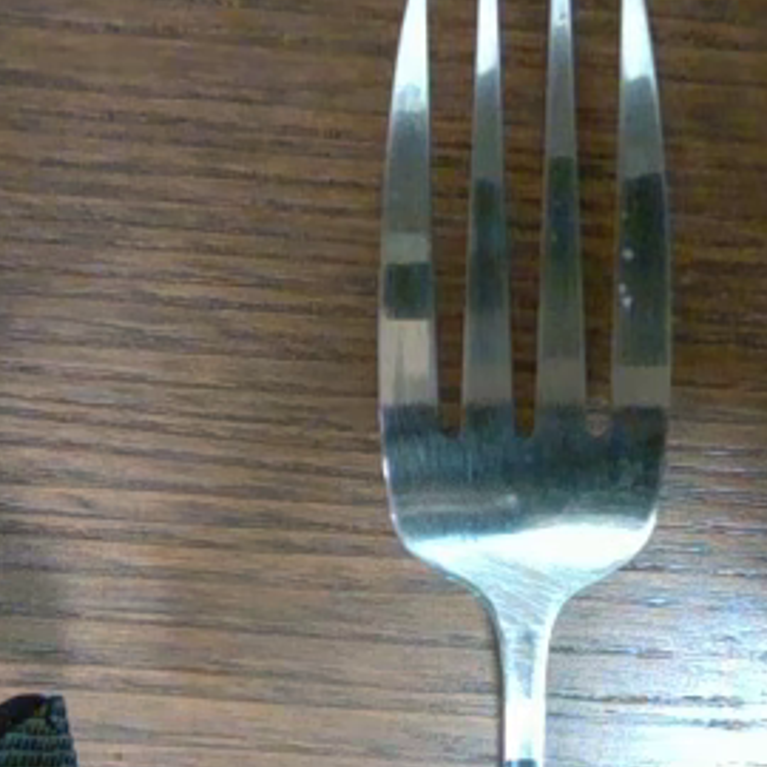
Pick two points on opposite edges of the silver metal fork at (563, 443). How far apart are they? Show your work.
Physical size ≈ 3.0 cm
Opposite edges: (382, 443), (666, 443)
Size in pixels = 666 − 382 = 284 px
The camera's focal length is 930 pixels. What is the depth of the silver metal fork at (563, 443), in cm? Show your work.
Distance = focal length × physical size ÷ size in pixels = 930 × 3.0 ÷ 284 = 9.8 cm
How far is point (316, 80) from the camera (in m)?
0.09
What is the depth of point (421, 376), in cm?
9.5
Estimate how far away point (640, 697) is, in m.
0.11
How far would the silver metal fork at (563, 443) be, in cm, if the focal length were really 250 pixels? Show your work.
Distance = focal length × physical size ÷ size in pixels = 250 × 3.0 ÷ 284 = 2.6 cm
